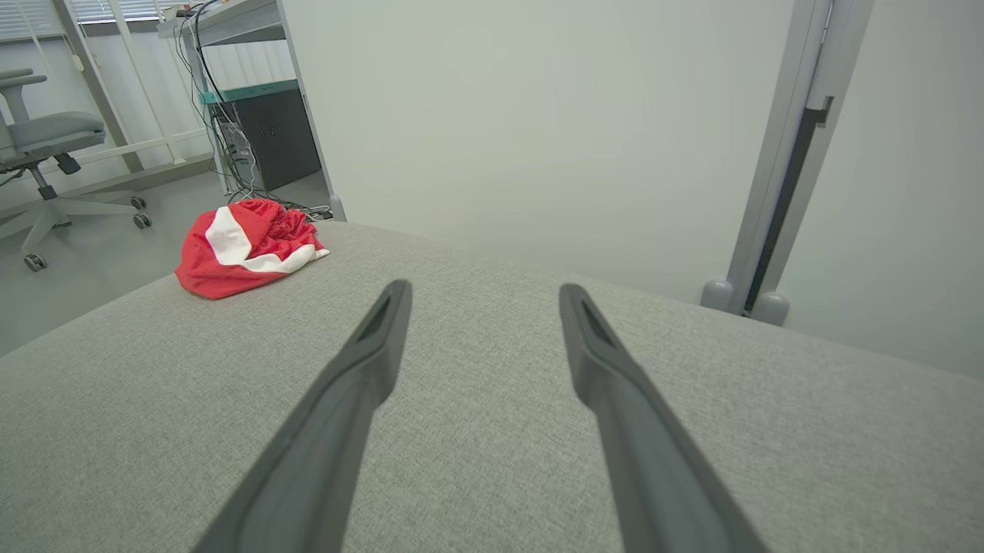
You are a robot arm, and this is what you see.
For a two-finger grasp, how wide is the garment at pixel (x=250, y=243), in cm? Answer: around 16.6 centimetres
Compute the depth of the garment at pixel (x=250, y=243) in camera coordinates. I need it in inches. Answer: around 16.7 inches
